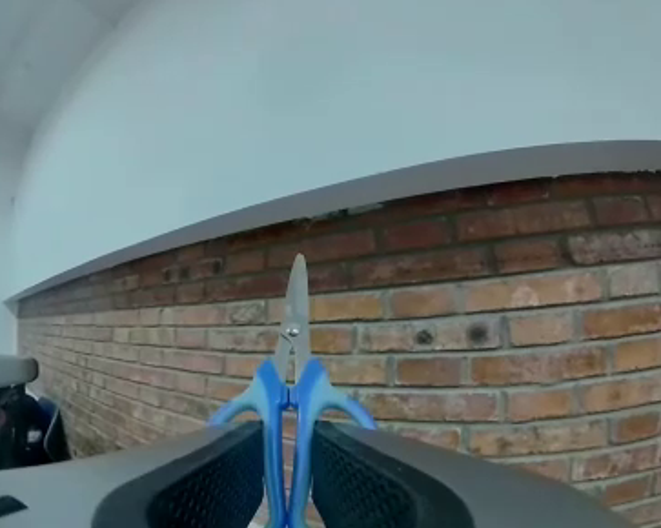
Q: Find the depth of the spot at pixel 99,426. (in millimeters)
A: roughly 717 millimeters
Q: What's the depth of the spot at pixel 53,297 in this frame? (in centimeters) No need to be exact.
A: roughly 104 centimeters
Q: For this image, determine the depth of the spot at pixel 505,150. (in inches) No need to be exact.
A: roughly 12 inches
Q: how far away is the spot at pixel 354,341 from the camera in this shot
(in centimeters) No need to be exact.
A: roughly 48 centimeters
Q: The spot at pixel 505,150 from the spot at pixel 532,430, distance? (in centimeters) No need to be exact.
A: roughly 41 centimeters
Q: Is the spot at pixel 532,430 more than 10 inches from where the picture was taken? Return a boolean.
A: true
